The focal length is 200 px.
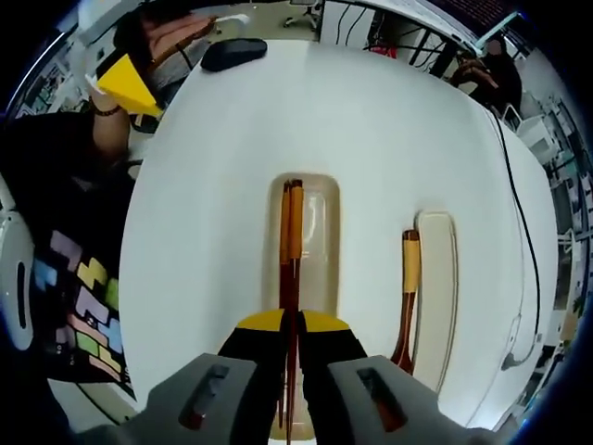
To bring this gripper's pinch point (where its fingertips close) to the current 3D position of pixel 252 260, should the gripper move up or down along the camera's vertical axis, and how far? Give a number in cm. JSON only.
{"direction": "up", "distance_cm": 2.5}

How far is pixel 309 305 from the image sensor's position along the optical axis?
0.139 metres

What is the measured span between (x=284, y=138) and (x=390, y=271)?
0.499 feet

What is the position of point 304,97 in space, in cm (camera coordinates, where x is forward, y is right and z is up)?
(18.6, 1.2, 13.7)

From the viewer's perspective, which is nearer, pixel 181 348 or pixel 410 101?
pixel 181 348

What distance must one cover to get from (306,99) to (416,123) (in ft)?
0.453

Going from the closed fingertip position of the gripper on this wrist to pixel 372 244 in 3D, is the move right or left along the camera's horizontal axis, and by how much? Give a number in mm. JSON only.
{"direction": "right", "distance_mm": 54}

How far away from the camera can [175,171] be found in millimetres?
165

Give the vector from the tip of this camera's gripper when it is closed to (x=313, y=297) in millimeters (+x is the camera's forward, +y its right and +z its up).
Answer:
(13, 4, -3)

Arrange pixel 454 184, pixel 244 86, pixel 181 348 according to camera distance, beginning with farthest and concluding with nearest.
pixel 244 86
pixel 454 184
pixel 181 348

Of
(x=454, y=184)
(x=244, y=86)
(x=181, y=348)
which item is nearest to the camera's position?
(x=181, y=348)

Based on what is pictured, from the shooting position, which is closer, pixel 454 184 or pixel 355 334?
pixel 355 334

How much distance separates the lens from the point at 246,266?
0.147 metres

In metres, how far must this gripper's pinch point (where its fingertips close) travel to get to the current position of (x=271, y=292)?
0.032

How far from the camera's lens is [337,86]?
7.54 inches

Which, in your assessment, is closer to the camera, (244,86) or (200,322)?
(200,322)

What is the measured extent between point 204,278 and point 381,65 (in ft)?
1.204

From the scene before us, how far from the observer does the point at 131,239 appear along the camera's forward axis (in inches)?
5.85

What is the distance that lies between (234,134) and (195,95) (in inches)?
4.07

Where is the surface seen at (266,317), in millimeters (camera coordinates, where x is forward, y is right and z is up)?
(92, -14, -50)

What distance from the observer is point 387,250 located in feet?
0.494

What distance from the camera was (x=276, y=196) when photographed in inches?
6.20

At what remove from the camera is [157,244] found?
14.9cm

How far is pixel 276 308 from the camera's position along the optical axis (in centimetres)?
14.0

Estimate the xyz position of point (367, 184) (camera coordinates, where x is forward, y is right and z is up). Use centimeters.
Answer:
(16.3, 6.6, 3.3)

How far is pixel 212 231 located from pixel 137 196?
0.106m

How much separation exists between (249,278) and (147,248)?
0.107 metres
